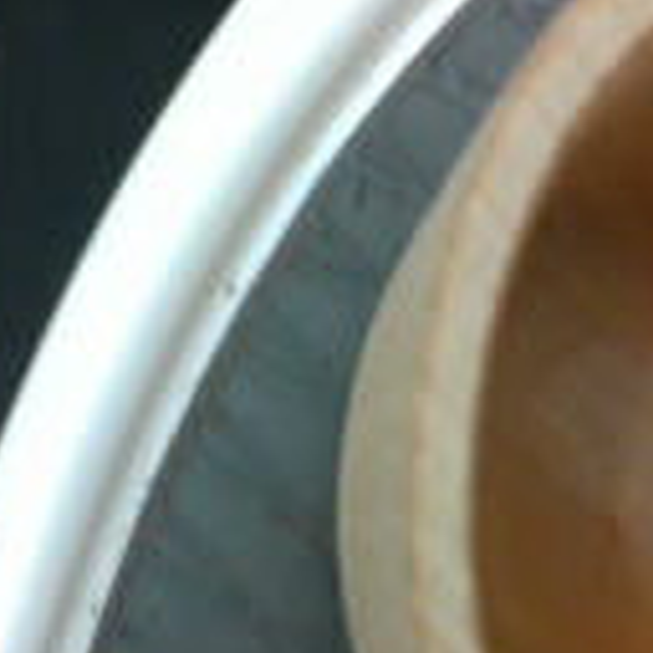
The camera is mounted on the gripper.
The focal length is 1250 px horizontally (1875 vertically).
- Measure how far pixel (446, 308) and pixel (507, 43) are from each other. Give it in mm. Roughly is fine.
- 77 millimetres.
- What distance separates pixel (119, 303) from the camera in mm? Roughly is fine.
- 141 millimetres.
- Depth estimate for pixel (425, 33), please. Give it in mm. Roughly is fine.
- 151 millimetres.
- What's the camera's distance to pixel (446, 308) in mm? Roughly is fine.
- 82 millimetres.
- I'm wondering how far pixel (548, 58) is from pixel (425, 33). Give it in mm. Roughly is fine.
- 67 millimetres.
- Please identify which of pixel (507, 43) and pixel (22, 63) is nearest the camera.
- Pixel (507, 43).
- Distance between pixel (594, 405) and pixel (119, 303) please
Give it in mm. Roughly is fine.
- 53 millimetres.
- What is the distance between the camera and pixel (548, 58) in mm? Roughly is fine.
- 86 millimetres.
